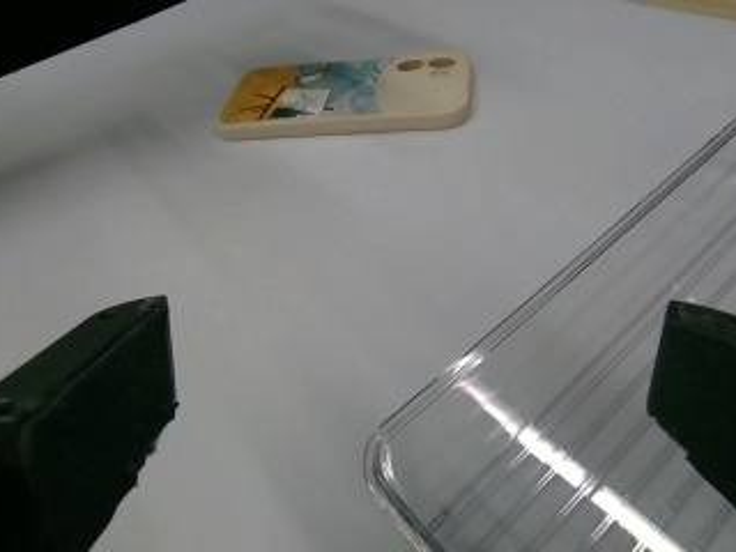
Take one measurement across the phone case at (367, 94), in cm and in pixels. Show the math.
Actual span: about 16.4 cm
Edge pixels: (229, 102), (470, 89)
Apparent span = sqrt((470 - 229)^2 + (102 - 89)^2) = 241 px
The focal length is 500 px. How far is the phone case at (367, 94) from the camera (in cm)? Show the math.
Depth = focal length * actual span / apparent span = 500 * 16.4 / 241 = 34.0 cm
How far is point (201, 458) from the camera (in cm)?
19.4
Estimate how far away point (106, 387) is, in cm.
6.8
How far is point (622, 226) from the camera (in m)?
0.23
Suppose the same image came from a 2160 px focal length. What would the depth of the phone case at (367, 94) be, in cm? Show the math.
Depth = focal length * actual span / apparent span = 2160 * 16.4 / 241 = 147.0 cm
